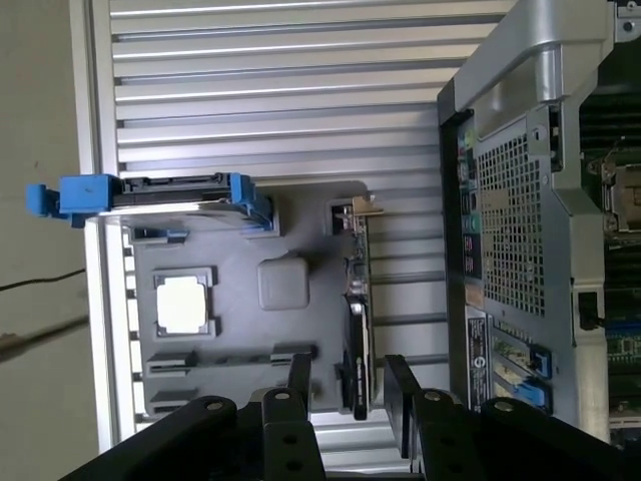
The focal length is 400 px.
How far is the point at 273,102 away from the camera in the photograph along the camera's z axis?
37.1 cm

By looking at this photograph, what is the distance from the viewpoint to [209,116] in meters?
0.371

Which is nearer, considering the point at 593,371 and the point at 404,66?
the point at 593,371

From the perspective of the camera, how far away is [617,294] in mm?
351

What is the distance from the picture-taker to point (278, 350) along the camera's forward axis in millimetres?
355

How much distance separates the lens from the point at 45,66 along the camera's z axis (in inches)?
44.67

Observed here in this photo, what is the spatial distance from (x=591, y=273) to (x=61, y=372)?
1.376 metres

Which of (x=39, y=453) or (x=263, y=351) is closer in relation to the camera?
(x=263, y=351)

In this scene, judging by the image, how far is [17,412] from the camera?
1.176m

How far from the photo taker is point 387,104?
37.0 cm

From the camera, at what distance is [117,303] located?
0.372 meters

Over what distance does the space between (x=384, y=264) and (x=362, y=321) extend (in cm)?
9.4

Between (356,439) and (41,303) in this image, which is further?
(41,303)

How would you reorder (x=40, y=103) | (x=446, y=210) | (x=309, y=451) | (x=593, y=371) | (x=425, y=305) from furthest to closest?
(x=40, y=103) > (x=425, y=305) > (x=446, y=210) > (x=593, y=371) > (x=309, y=451)

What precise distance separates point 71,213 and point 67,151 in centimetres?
110.8

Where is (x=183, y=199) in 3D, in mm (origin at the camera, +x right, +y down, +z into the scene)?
(-75, -25, 216)

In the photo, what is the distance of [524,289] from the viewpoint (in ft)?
0.823

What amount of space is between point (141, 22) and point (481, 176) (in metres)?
0.338

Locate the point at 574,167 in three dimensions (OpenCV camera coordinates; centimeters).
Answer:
(13.9, -4.2, 21.5)

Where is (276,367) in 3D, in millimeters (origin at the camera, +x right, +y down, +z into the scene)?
(-39, 107, 347)

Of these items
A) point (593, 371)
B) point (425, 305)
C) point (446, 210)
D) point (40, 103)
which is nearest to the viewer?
point (593, 371)

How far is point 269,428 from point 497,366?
11.82 inches

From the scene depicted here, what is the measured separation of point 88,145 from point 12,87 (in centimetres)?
109.1
